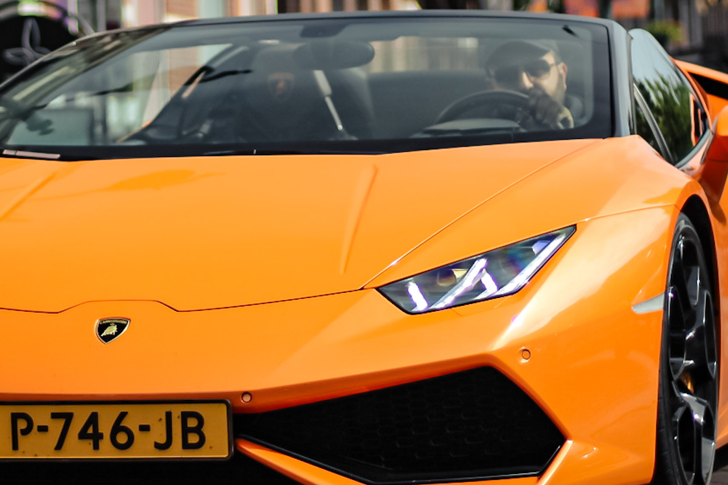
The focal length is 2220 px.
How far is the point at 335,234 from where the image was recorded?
15.6ft

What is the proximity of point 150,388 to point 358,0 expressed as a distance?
34.0 metres

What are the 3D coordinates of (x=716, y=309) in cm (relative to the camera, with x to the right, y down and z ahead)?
(88, 17, 558)

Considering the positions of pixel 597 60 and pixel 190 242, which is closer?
pixel 190 242

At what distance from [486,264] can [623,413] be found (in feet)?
1.51

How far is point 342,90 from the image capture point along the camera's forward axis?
5.70m

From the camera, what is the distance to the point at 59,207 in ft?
16.5

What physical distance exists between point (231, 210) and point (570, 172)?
775mm

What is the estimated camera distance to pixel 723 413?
571 cm

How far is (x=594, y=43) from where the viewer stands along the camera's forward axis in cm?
586

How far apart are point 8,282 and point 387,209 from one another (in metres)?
0.84

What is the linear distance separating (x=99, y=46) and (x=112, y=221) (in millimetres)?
1419

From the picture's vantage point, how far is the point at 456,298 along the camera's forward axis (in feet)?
15.1

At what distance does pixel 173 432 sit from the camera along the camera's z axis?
4487mm

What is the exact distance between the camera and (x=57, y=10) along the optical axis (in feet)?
64.8

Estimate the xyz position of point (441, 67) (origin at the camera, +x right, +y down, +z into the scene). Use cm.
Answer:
(20, -46, 582)

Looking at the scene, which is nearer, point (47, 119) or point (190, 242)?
point (190, 242)

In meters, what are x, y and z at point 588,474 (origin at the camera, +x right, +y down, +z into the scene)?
(0.47, 0.49, 4.73)

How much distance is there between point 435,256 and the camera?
4658 mm

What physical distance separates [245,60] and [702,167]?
1239 mm

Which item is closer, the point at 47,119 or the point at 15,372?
the point at 15,372
